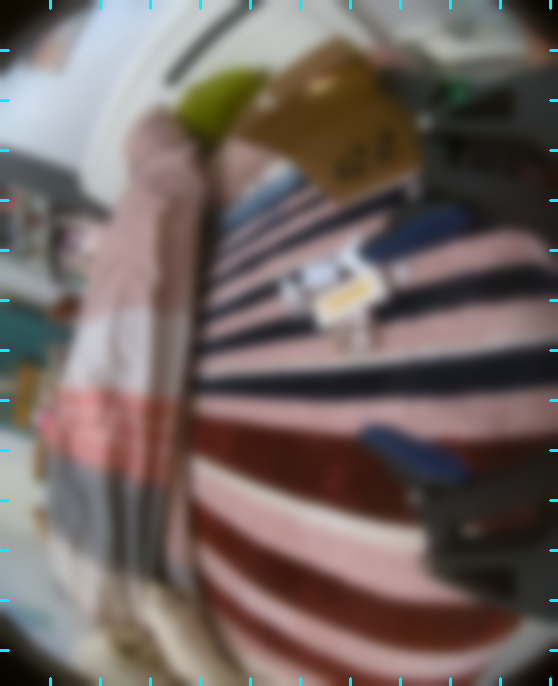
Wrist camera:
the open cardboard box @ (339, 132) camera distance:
202 millimeters.
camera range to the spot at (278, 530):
238 millimeters.
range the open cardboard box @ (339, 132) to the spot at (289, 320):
230 millimeters.
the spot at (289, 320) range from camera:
323 millimeters.
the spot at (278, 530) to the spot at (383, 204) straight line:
389 millimeters.
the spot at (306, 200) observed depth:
373 millimeters.
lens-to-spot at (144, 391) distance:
395 millimeters.
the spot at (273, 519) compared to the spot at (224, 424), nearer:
The spot at (273, 519).
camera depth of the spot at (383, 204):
264 millimeters.
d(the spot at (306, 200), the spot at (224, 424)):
364 millimeters.
